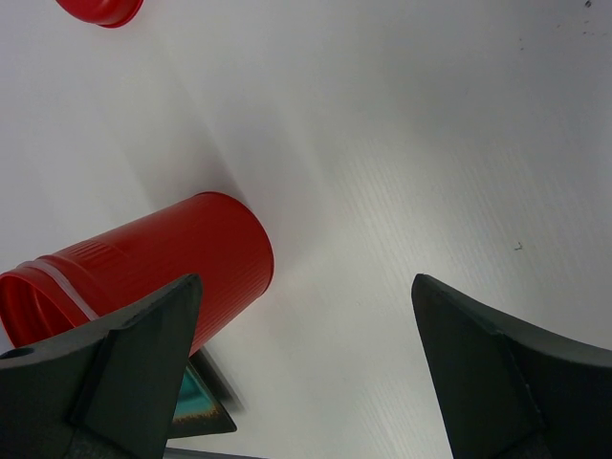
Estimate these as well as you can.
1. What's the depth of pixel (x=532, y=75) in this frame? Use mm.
Looks like 181 mm.
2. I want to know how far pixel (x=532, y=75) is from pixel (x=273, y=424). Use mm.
The distance is about 386 mm.
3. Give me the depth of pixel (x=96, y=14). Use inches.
Roughly 10.8 in.
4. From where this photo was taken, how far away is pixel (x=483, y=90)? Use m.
Close to 0.193 m.
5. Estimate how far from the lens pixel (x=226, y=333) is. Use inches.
14.8 in, roughly.
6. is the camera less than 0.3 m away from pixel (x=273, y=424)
No
